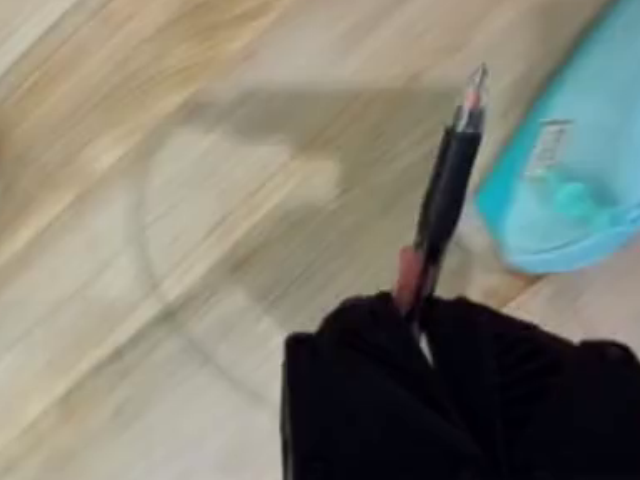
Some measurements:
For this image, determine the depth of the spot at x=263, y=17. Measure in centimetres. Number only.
37.6
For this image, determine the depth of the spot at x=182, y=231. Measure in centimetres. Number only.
38.8
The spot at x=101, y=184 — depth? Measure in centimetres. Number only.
38.7
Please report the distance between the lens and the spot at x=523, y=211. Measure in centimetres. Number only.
33.9
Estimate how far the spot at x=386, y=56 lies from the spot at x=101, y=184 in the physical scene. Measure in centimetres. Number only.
19.7
